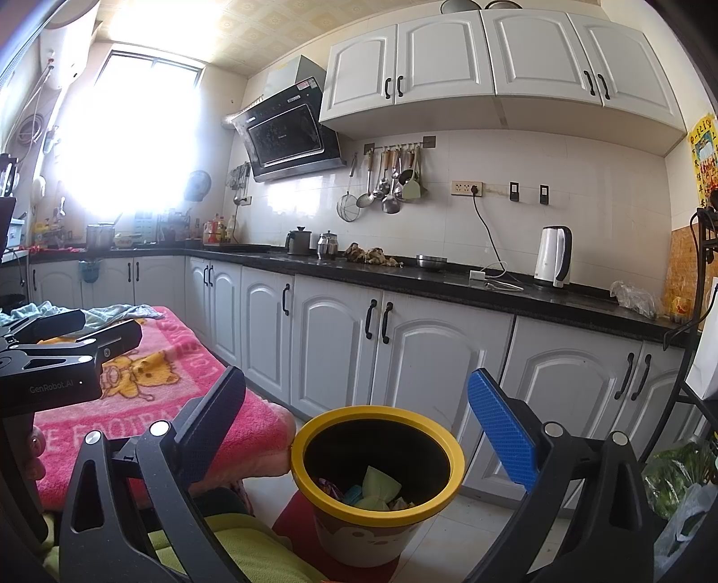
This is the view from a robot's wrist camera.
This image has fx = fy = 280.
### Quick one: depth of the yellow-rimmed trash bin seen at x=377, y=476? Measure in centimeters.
46.6

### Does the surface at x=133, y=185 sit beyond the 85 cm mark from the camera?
yes

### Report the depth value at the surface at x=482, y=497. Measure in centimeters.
68.9

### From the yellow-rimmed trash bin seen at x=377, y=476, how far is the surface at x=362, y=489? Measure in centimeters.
4.2

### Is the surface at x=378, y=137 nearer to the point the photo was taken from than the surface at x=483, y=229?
no

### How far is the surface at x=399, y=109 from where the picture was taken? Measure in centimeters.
104.5

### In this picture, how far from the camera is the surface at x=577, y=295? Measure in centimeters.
77.7

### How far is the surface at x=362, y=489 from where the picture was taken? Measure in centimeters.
44.7

